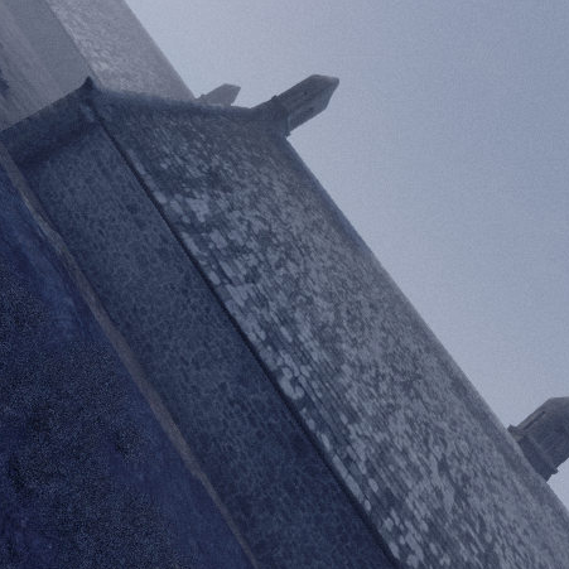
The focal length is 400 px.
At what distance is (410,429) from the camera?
13799mm

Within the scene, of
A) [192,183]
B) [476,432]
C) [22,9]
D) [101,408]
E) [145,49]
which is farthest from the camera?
[145,49]

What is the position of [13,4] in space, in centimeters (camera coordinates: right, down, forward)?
(-2206, -2291, 3149)

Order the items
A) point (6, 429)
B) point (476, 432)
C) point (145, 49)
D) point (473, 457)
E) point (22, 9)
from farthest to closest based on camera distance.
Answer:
point (145, 49), point (22, 9), point (476, 432), point (473, 457), point (6, 429)

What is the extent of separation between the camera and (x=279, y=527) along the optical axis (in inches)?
441

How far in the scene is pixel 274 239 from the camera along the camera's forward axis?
14646mm

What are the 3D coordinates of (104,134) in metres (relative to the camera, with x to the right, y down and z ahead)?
(-5.75, -4.86, 12.71)

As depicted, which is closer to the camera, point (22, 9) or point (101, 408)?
point (101, 408)

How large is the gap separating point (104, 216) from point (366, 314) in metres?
9.84

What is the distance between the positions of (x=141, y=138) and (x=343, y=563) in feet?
44.8

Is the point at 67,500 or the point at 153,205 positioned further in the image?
the point at 153,205

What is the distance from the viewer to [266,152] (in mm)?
17533

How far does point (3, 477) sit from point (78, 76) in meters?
33.9

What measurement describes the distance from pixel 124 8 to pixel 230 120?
32.4 metres

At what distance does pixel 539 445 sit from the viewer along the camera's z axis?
1741 centimetres

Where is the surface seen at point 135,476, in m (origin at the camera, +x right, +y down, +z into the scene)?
(-2.79, 3.56, 8.23)

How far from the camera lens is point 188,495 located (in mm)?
9785

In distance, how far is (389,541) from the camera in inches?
434

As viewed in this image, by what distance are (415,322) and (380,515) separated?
8624 millimetres

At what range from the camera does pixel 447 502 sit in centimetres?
1308

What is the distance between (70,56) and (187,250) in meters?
29.0

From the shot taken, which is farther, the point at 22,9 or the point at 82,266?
the point at 22,9

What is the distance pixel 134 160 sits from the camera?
1244 cm
